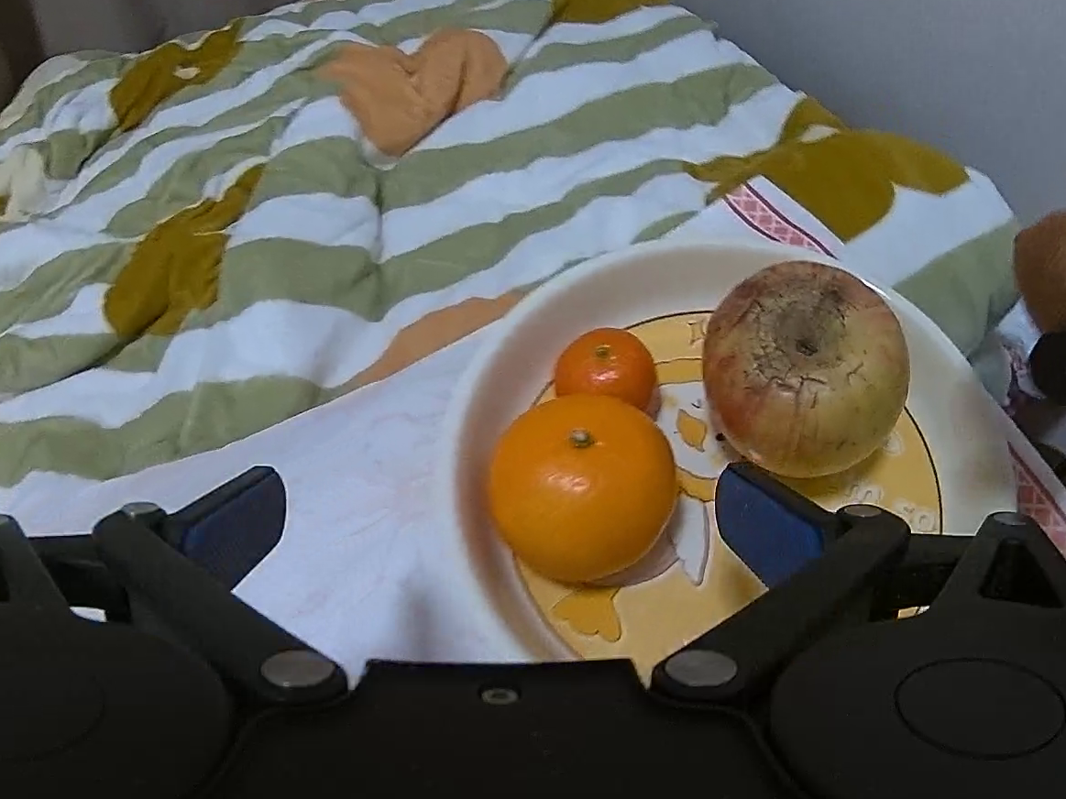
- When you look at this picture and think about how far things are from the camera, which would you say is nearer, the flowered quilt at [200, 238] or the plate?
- The plate
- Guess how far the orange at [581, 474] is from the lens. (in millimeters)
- Roughly 191 mm
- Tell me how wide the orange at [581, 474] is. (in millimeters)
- Roughly 56 mm
